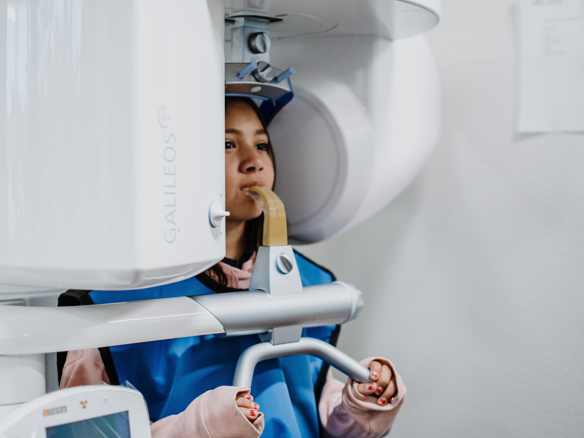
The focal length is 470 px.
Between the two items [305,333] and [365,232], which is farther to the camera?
[365,232]

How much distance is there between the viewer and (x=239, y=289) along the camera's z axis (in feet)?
2.92

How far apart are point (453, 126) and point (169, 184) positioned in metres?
0.83

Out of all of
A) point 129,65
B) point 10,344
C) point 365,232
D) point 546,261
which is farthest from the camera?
point 365,232

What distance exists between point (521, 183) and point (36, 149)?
95 centimetres

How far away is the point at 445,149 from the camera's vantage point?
114 cm

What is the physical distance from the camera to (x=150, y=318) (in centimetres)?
63

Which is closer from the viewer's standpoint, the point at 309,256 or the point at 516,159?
the point at 516,159

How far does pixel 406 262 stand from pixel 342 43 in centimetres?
58

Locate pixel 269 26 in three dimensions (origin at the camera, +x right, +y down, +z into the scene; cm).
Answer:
(-4, -34, 82)

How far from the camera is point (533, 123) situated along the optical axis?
1.01 m

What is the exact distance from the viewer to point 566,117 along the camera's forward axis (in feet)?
3.21

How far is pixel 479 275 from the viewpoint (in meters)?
1.09

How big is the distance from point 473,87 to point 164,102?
0.84 m

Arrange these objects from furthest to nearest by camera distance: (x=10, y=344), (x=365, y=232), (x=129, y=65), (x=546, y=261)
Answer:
(x=365, y=232) → (x=546, y=261) → (x=10, y=344) → (x=129, y=65)

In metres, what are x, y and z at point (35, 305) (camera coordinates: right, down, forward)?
(-0.37, 0.12, 0.67)

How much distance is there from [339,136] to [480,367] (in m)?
0.64

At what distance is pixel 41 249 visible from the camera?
491mm

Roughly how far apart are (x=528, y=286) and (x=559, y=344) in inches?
5.2

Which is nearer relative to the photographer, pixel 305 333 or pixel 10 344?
pixel 10 344

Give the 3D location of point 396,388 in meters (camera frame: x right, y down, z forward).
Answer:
(0.19, 0.32, 0.87)

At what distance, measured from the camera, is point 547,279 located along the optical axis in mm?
1013

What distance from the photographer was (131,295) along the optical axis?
81cm
